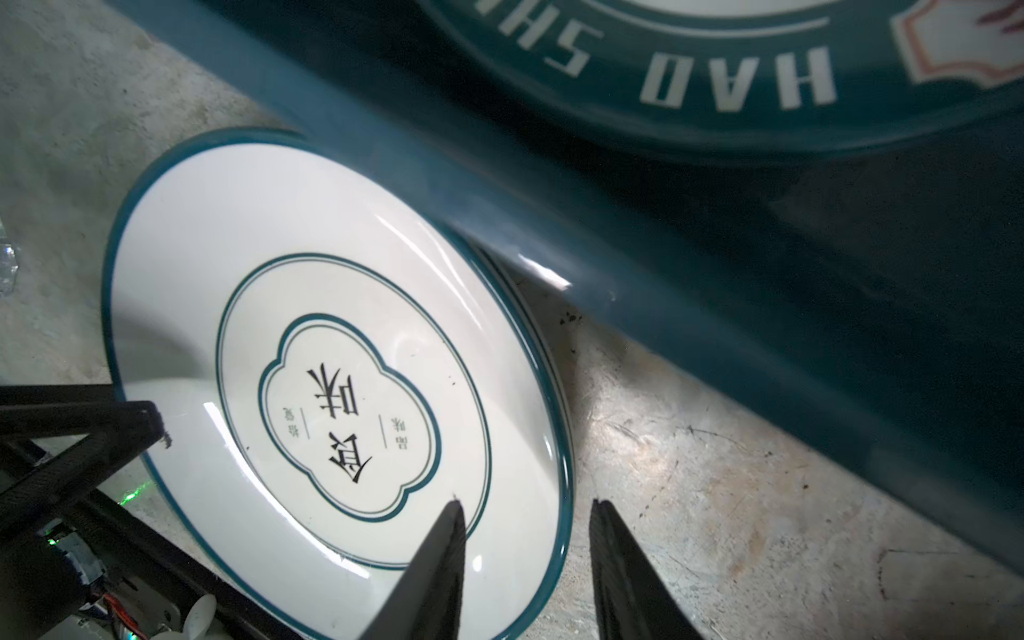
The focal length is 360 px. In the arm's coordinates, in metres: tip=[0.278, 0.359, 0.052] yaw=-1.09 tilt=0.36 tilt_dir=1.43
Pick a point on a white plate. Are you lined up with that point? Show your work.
White plate: pixel (332, 352)
Where the gripper would land: (542, 465)
Error right in the picture ≈ -0.086 m
Error up in the picture ≈ 0.025 m
Picture right, in the arm's axes = (cos(yaw), sin(yaw)) = (cos(-1.09), sin(-1.09)) = (0.462, -0.887)
Picture up, in the arm's axes = (-sin(yaw), cos(yaw)) = (0.887, 0.462)
Move = error right · picture right + error up · picture up = -0.086 · (0.462, -0.887) + 0.025 · (0.887, 0.462) = (-0.018, 0.088) m
Target = tip + move = (0.278, 0.359) + (-0.018, 0.088) = (0.260, 0.447) m
Length of the move = √((-0.018)² + 0.088²) = 0.090 m
Lined up (within 0.02 m)? 0.090 ≥ 0.02, so no
